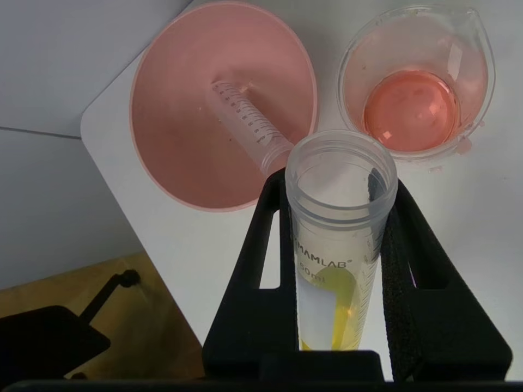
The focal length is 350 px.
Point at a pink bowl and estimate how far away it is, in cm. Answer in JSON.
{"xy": [229, 42], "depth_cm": 28.6}
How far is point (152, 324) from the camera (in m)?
1.250
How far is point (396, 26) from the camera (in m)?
0.197
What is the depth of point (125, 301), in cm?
127.8
